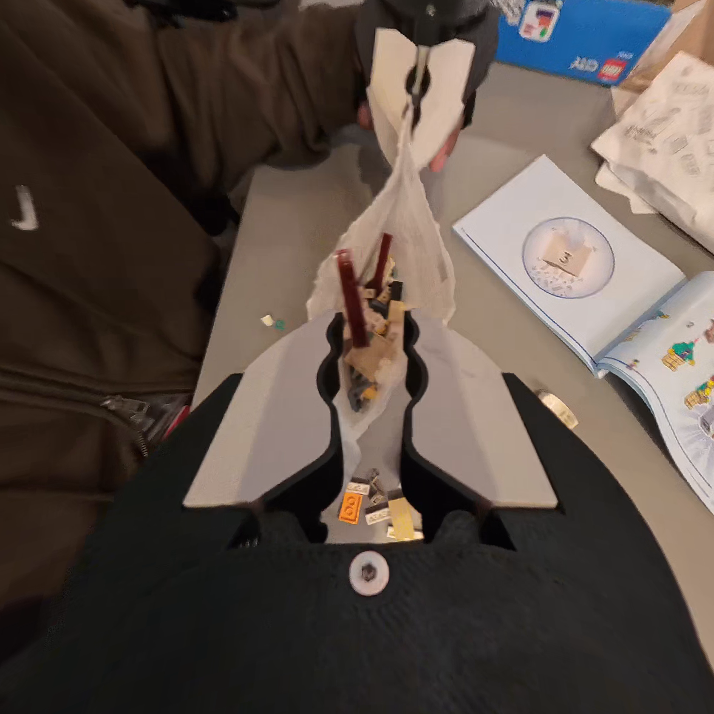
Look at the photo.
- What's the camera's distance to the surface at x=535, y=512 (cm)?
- ~6.2cm
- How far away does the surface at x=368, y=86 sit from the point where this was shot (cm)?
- ~20.1cm
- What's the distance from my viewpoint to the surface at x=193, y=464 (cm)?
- ~7.4cm
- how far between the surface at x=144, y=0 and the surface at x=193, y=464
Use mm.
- ~470mm
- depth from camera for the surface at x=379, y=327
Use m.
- ~0.196m
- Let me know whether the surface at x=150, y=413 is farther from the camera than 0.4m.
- no
